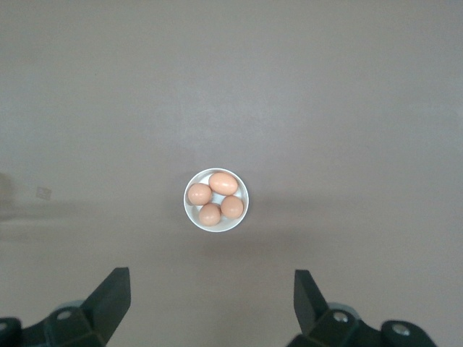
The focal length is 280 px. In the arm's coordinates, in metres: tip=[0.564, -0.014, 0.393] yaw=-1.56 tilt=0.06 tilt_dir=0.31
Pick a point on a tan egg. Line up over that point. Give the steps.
Tan egg: at (232, 207)
Spot straight below the gripper: (229, 195)
Gap right in the picture: about 0.006 m
Gap up in the picture: about -0.021 m
Picture right, in the arm's axes = (cos(yaw), sin(yaw)) = (cos(-1.56), sin(-1.56)) = (0.011, -1.000)
Picture up, in the arm's axes = (-sin(yaw), cos(yaw)) = (1.000, 0.011)
Move = gap right * picture right + gap up * picture up = 0.006 * (0.011, -1.000) + (-0.021) * (1.000, 0.011) = (-0.021, -0.006) m
Target = tip + move = (0.564, -0.014) + (-0.021, -0.006) = (0.543, -0.020) m
Length of the move = sqrt((-0.021)^2 + (-0.006)^2) = 0.022 m
Already lined up (within 0.02 m)? 0.022 >= 0.02, so no
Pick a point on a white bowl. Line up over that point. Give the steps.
White bowl: at (226, 224)
Spot straight below the gripper: (229, 195)
Gap right in the picture: about -0.008 m
Gap up in the picture: about -0.054 m
Picture right, in the arm's axes = (cos(yaw), sin(yaw)) = (cos(-1.56), sin(-1.56)) = (0.011, -1.000)
Picture up, in the arm's axes = (-sin(yaw), cos(yaw)) = (1.000, 0.011)
Move = gap right * picture right + gap up * picture up = -0.008 * (0.011, -1.000) + (-0.054) * (1.000, 0.011) = (-0.054, 0.007) m
Target = tip + move = (0.564, -0.014) + (-0.054, 0.007) = (0.510, -0.007) m
Length of the move = sqrt((-0.054)^2 + 0.007^2) = 0.054 m
Already lined up (within 0.02 m)? 0.054 >= 0.02, so no
